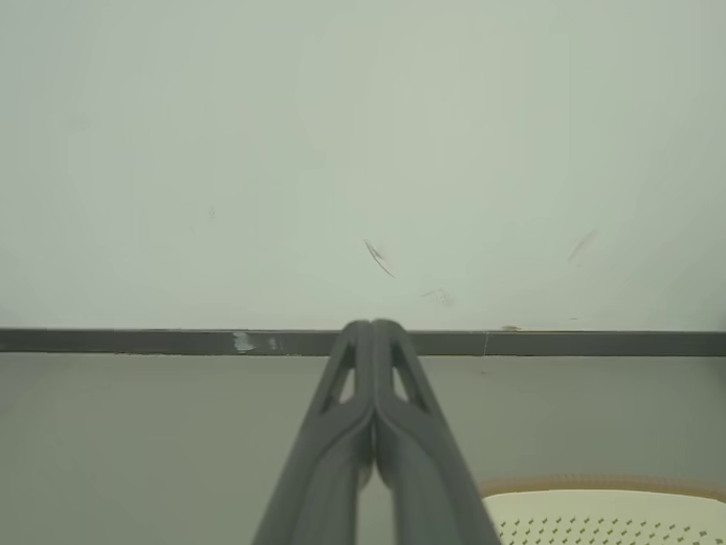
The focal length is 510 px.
How far are the point at [92, 129] and the point at [526, 454] from each other, in mm?
573 millimetres
So how far is the point at [627, 128] from the point at [595, 298], in mm?
224 millimetres
In terms of distance from the camera, by what margin does the point at [595, 298] exceed the point at [378, 6], in mm?
174 millimetres
Of the point at [474, 43] and the point at [381, 182], which is a longer way from the camera?
the point at [381, 182]
Give me the range from the camera to the point at [92, 129]. (in mm)
524 millimetres
